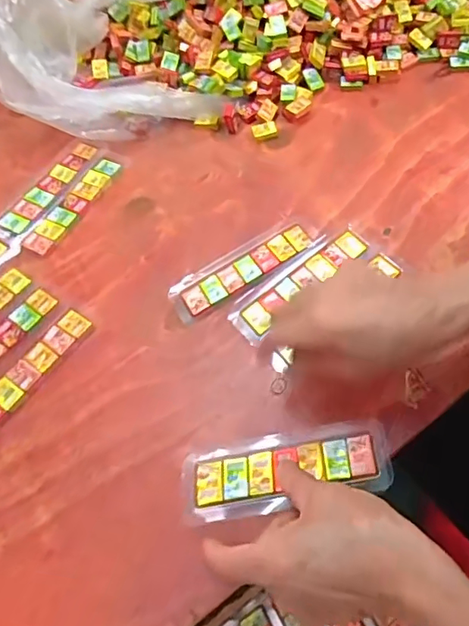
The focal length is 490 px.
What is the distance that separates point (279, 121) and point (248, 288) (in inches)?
8.30

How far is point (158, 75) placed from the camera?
21.91 inches

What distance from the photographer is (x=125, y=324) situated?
442 mm

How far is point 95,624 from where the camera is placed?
0.349 m

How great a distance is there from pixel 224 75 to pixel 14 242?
0.272 meters

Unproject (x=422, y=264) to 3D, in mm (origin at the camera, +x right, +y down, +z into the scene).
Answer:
(164, -42, 395)

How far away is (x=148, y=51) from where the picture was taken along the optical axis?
0.587 m

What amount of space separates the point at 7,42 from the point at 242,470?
44.4 centimetres

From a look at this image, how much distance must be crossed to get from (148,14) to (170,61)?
91 millimetres

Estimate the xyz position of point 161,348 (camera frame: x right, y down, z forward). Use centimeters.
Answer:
(-5.3, 2.6, 42.5)

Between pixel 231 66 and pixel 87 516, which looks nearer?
pixel 87 516

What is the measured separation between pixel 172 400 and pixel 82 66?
17.68 inches

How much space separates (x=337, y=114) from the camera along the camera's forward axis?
0.495 meters

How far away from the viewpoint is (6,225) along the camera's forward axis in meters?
0.515

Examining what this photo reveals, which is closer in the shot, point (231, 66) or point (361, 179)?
point (361, 179)

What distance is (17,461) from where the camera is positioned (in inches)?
16.30

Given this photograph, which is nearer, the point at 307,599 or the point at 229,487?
the point at 307,599

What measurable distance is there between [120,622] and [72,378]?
17.3cm

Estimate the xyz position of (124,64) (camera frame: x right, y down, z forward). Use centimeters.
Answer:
(-12.7, -30.5, 59.9)

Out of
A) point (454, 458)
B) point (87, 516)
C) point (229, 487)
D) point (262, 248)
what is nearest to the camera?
point (229, 487)

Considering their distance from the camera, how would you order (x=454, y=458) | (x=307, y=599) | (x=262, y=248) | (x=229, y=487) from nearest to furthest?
(x=307, y=599) → (x=229, y=487) → (x=262, y=248) → (x=454, y=458)

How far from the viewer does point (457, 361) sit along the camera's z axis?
1.138 ft

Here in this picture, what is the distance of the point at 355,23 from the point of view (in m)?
0.506
